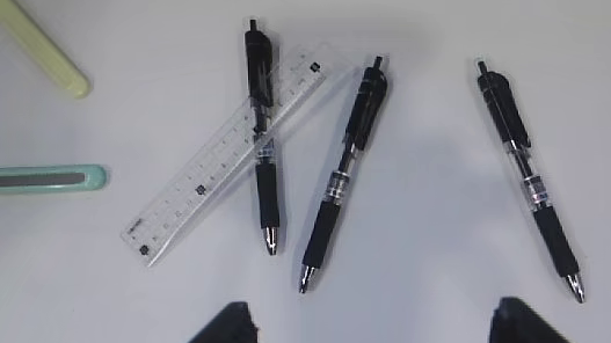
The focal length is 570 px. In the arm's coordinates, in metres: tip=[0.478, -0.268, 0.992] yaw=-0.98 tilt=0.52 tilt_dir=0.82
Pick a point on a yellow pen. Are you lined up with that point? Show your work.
Yellow pen: pixel (60, 68)
Going straight down, the gripper lands at: (406, 268)
Gap right in the image ≈ -0.218 m
Gap up in the image ≈ 0.126 m
Image right, in the arm's axes = (cos(yaw), sin(yaw)) = (cos(-0.98), sin(-0.98)) = (0.557, -0.830)
Image up, in the arm's axes = (-sin(yaw), cos(yaw)) = (0.830, 0.557)
Move = gap right × image right + gap up × image up = -0.218 × (0.557, -0.830) + 0.126 × (0.830, 0.557) = (-0.017, 0.251) m
Goal = tip + move = (0.478, -0.268) + (-0.017, 0.251) = (0.461, -0.017) m
Distance to move = √((-0.017)² + 0.251²) = 0.252 m
Lined up (within 0.02 m)? 0.252 ≥ 0.02, so no
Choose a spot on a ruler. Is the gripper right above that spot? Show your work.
Ruler: pixel (227, 154)
Going straight down, the gripper lands at: (406, 268)
Gap right in the image ≈ -0.106 m
Gap up in the image ≈ 0.068 m
Image right, in the arm's axes = (cos(yaw), sin(yaw)) = (cos(-0.98), sin(-0.98)) = (0.557, -0.830)
Image up, in the arm's axes = (-sin(yaw), cos(yaw)) = (0.830, 0.557)
Move = gap right × image right + gap up × image up = -0.106 × (0.557, -0.830) + 0.068 × (0.830, 0.557) = (-0.003, 0.126) m
Goal = tip + move = (0.478, -0.268) + (-0.003, 0.126) = (0.475, -0.142) m
Distance to move = √((-0.003)² + 0.126²) = 0.126 m
Lined up (within 0.02 m)? 0.126 ≥ 0.02, so no
